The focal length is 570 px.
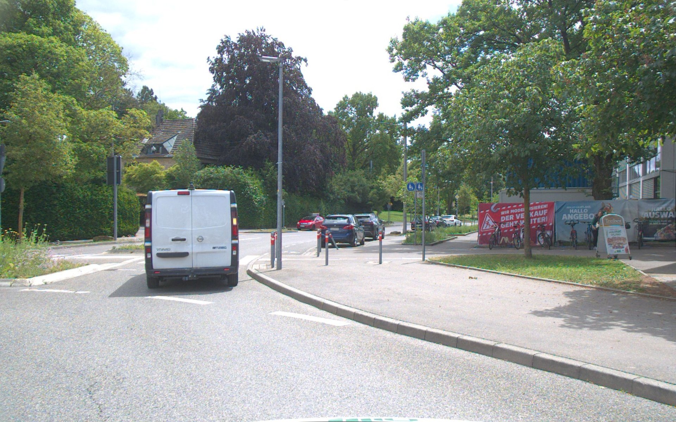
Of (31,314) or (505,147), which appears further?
(505,147)

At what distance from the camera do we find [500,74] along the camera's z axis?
17029 millimetres

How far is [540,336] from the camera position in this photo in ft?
20.7

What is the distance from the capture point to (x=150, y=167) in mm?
54484

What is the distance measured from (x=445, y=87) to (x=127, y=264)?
2057 centimetres

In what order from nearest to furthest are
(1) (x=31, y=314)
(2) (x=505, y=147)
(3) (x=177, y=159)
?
(1) (x=31, y=314), (2) (x=505, y=147), (3) (x=177, y=159)

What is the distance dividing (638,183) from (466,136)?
33.1 meters

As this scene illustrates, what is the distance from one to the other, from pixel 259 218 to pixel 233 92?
1514cm

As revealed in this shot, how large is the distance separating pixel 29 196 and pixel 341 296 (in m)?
26.5

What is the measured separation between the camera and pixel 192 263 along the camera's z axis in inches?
428

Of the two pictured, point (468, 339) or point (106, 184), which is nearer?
point (468, 339)

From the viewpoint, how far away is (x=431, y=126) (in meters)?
33.3

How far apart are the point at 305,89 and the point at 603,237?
185 feet

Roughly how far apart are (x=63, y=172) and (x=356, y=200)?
51770 millimetres

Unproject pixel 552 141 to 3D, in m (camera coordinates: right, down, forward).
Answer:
(6.31, -1.90, 17.16)

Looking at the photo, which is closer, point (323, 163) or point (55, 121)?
point (55, 121)

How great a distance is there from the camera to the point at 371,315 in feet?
25.8

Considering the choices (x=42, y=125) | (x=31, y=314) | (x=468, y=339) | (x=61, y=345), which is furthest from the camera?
(x=42, y=125)

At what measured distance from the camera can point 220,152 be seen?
65340 millimetres

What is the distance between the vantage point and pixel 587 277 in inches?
442

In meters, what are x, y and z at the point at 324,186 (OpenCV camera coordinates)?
(-2.38, -2.50, 71.61)

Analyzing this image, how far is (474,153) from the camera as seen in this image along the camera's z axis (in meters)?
18.3

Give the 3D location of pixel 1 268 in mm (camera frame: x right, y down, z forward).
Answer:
(-7643, 1309, 12705)
